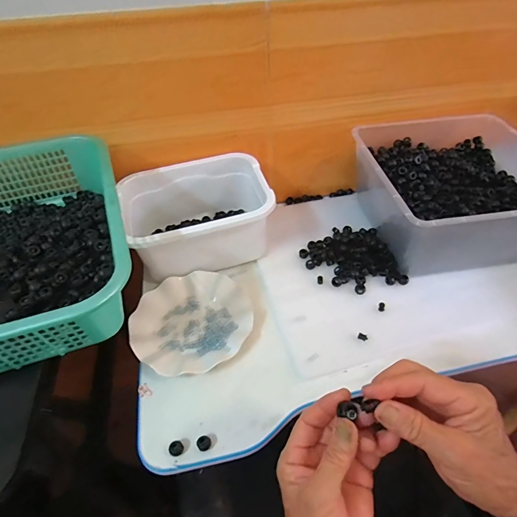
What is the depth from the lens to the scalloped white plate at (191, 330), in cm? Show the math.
Edge pixels: (128, 323), (253, 323)
Physical size across the line of sight ≈ 19.5 cm
Size in pixels = 253 − 128 = 125 px
Focal length ≈ 360 px
Distance = focal length × physical size ÷ size in pixels = 360 × 19.5 ÷ 125 = 56.2 cm
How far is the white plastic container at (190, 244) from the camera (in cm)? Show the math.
Edge pixels: (125, 231), (276, 201)
Physical size across the line of sight ≈ 27.3 cm
Size in pixels = √((276 − 125)² + (231 − 201)²) = 154 px
Distance = focal length × physical size ÷ size in pixels = 360 × 27.3 ÷ 154 = 63.8 cm
